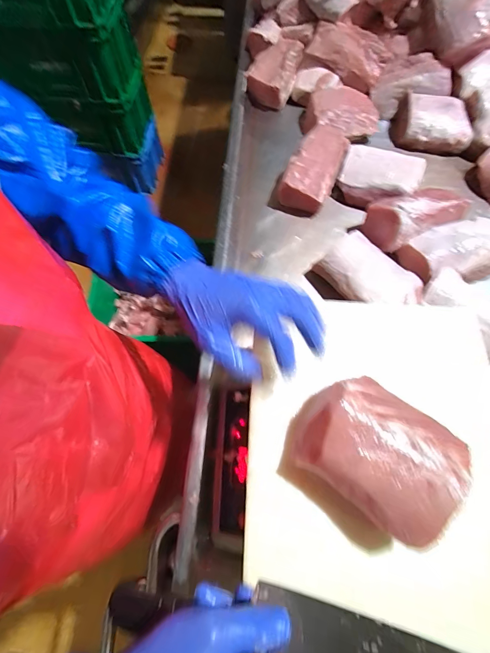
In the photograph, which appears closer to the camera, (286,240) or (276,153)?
(286,240)

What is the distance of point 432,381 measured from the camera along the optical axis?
1.511 ft

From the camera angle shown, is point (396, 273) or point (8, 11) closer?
point (396, 273)

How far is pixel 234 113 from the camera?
2.475 feet

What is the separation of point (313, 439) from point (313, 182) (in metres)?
0.511

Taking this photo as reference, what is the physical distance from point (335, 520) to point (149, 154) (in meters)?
1.715

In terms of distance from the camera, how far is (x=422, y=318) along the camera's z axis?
0.446m

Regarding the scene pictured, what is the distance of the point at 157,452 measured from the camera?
0.509 meters

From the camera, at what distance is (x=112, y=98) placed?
1.255m

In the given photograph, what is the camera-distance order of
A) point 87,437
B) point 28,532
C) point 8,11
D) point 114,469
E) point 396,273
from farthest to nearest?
point 8,11 → point 396,273 → point 114,469 → point 87,437 → point 28,532

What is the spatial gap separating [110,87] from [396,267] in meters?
1.295

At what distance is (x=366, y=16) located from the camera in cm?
72.7

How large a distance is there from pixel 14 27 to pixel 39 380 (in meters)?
1.485

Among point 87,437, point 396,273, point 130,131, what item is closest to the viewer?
point 87,437

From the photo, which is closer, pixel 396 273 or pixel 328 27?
pixel 396 273

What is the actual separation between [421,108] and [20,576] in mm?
966

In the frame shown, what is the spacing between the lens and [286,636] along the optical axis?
0.768 ft

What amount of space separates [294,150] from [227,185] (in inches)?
6.98

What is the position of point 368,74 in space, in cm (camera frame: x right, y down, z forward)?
(27.8, -57.0, 72.2)

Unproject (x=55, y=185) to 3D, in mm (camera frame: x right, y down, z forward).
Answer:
(-177, -132, 299)

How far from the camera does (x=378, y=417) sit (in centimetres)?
31.6

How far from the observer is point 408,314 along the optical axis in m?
0.449

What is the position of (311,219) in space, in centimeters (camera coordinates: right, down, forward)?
(13.9, -22.2, 66.4)
